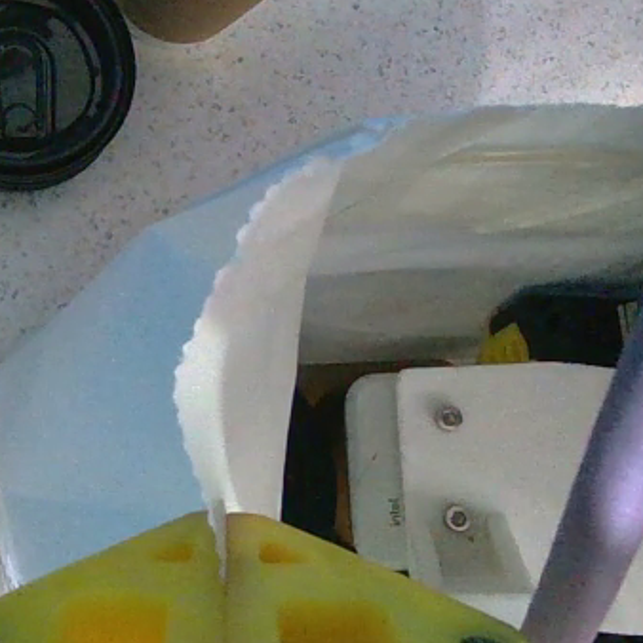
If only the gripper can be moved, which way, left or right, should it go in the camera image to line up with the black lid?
left
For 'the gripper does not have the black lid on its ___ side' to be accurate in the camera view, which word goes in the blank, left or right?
right
